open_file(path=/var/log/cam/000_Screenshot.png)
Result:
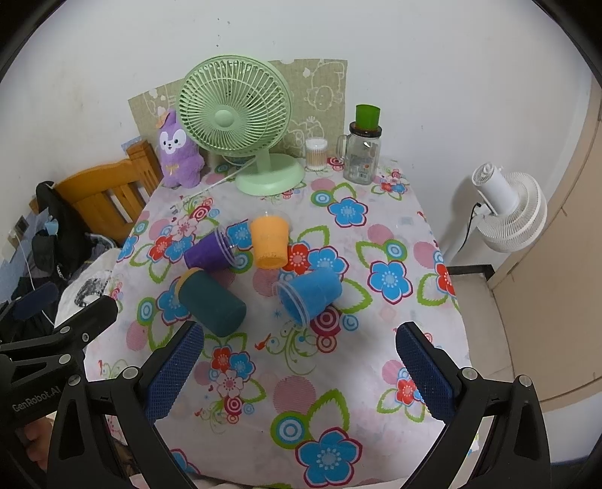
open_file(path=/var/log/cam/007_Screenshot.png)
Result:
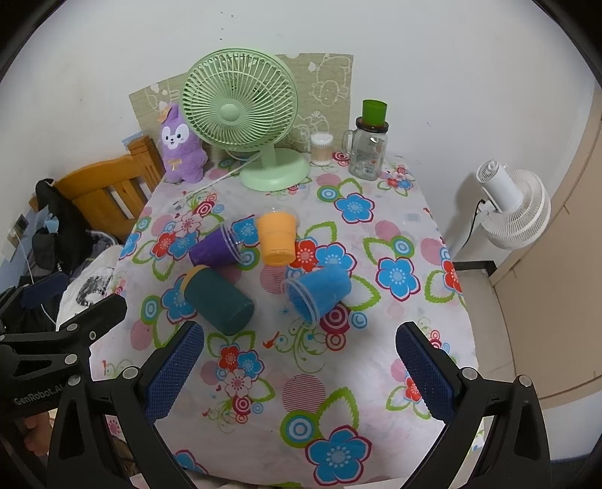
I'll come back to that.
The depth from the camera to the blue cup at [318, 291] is 29.1 cm.
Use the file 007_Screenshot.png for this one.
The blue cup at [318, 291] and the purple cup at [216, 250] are 17.4 cm apart.
